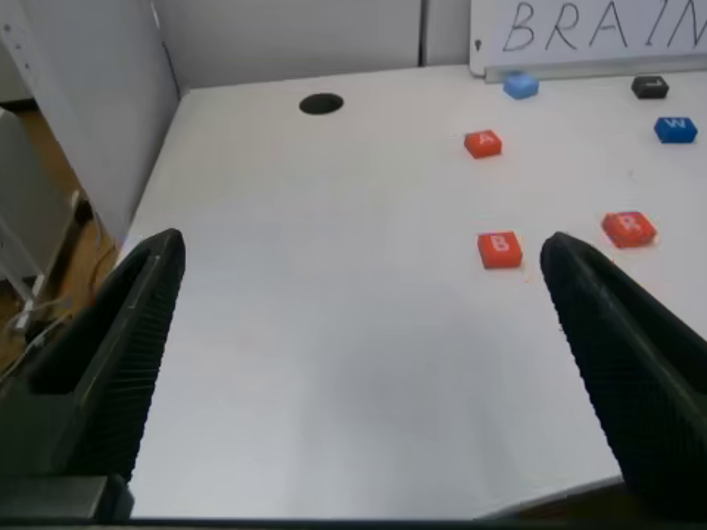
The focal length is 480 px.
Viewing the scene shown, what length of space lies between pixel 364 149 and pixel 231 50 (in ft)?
0.92

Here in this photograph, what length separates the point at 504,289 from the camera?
0.40 meters

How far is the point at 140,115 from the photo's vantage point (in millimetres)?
552

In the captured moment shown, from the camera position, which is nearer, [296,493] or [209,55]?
[296,493]

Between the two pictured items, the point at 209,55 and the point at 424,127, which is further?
the point at 209,55

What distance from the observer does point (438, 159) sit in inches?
20.80

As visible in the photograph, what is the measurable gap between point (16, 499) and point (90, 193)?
465mm

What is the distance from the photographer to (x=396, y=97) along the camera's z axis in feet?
2.06

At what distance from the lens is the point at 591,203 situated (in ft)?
1.53

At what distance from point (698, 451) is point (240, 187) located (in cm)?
48.1

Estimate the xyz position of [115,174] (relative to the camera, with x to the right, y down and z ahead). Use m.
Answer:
(-0.243, -0.093, 0.469)

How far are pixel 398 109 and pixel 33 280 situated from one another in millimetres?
1249

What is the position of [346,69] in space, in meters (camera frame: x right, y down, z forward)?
(-0.011, -0.286, 0.695)

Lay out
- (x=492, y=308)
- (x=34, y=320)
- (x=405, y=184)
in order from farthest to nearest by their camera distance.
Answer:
(x=34, y=320), (x=405, y=184), (x=492, y=308)

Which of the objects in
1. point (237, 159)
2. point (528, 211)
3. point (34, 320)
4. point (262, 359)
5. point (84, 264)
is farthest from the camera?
point (84, 264)

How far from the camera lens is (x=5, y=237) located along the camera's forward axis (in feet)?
3.93

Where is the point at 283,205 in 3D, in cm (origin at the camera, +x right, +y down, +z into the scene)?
(-7.2, -6.1, 48.4)

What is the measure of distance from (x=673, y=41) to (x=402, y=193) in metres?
0.43

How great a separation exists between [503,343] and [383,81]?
0.44 m

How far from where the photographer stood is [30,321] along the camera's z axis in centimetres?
122.8

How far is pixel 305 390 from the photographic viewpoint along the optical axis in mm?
336

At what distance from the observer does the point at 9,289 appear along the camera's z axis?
4.380 feet

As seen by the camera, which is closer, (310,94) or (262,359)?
(262,359)
